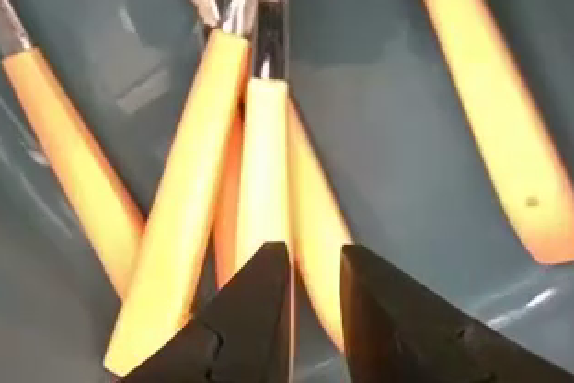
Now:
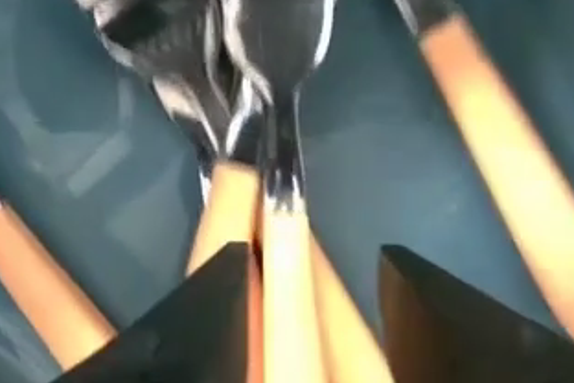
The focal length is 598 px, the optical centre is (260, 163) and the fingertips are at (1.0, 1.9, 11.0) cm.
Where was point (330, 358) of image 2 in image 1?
[295, 215]
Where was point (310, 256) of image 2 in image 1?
[284, 122]
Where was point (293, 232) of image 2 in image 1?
[272, 98]
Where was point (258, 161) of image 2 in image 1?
[250, 34]
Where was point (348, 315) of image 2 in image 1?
[313, 184]
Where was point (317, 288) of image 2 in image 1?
[288, 154]
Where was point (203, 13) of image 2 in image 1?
out of view
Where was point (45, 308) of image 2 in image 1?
[59, 145]
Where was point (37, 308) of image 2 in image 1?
[53, 144]
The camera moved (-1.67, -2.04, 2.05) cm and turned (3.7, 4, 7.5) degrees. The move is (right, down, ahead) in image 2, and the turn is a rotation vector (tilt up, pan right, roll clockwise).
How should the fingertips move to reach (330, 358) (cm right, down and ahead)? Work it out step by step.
Match in image 1: (295, 215)
Lens distortion: small
Without the rotation = (295, 215) rotated by (-3.7, -4, -7.5) degrees = (262, 252)
Disparity in y = 252 - 358 = -106 px
Pixels from centre = 252 - 163 = 89 px
Depth = (focal length × move down - pixels from centre × move ahead) / disparity = (598 × (-2.04) - 89 × 2.05) / (-106) = (-1219.92 - 182.45) / (-106) = -1402.37 / (-106) = 13.2 cm
Right of the camera = (x - centre x) × depth / focal length = (330 - 260) × 13.2 / 598 = 1.5 cm
Down from the camera = (y - centre y) × depth / focal length = (358 - 163) × 13.2 / 598 = 4.3 cm
From the fingertips = (right, down, depth) - fingertips = (1.5, 4.3, 13.2) - (1.0, 1.9, 11.0) = (0.5, 2.4, 2.2) cm
If I closed now, would that point be between the fingertips? no
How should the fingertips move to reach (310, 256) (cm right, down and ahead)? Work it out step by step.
Match in image 1: (284, 122)
Lens distortion: small
Without the rotation = (284, 122) rotated by (-3.7, -4, -7.5) degrees = (239, 161)
Disparity in y = 161 - 256 = -95 px
Pixels from centre = 161 - 163 = -2 px
Depth = (focal length × move down - pixels from centre × move ahead) / disparity = (598 × (-2.04) - (-2) × 2.05) / (-95) = (-1219.92 - (-4.1)) / (-95) = -1215.82 / (-95) = 12.8 cm
Right of the camera = (x - centre x) × depth / focal length = (310 - 260) × 12.8 / 598 = 1.1 cm
Down from the camera = (y - centre y) × depth / focal length = (256 - 163) × 12.8 / 598 = 2.0 cm
From the fingertips = (right, down, depth) - fingertips = (1.1, 2.0, 12.8) - (1.0, 1.9, 11.0) = (0.1, 0.1, 1.8) cm
If I closed now, would that point be between the fingertips? no
